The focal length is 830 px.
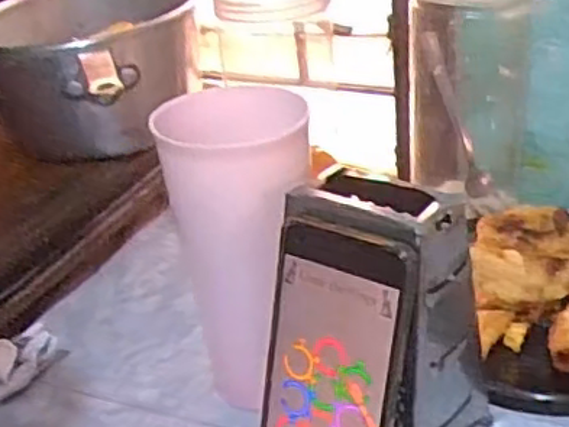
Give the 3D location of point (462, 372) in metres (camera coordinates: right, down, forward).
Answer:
(0.099, 0.089, 0.455)

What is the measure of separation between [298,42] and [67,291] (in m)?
0.31

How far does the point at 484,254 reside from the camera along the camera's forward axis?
58.8 centimetres

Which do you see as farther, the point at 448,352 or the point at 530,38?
the point at 530,38

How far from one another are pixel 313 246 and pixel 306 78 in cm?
39.2

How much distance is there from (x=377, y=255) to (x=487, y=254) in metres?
0.21

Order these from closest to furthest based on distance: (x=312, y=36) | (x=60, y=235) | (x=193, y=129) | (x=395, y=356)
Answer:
(x=395, y=356), (x=193, y=129), (x=60, y=235), (x=312, y=36)

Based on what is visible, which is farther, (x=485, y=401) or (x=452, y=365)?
(x=485, y=401)

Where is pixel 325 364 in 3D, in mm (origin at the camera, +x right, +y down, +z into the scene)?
(21, 78, 429)

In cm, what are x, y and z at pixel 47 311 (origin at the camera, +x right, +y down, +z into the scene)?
(-18.2, 7.6, 64.2)

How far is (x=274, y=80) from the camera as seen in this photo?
780mm

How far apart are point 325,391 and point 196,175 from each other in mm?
133

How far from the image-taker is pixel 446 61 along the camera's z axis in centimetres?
66.6

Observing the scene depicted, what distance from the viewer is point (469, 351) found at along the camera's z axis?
1.492 feet

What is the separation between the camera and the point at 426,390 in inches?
17.03

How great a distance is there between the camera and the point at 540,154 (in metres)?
0.69

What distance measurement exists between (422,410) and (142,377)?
0.731ft

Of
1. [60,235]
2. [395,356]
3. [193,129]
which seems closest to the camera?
[395,356]

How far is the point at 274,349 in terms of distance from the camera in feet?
1.47

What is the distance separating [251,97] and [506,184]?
309mm

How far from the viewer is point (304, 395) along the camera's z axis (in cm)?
44.0

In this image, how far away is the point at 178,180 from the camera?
45.8cm

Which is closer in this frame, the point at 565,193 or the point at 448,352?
the point at 448,352
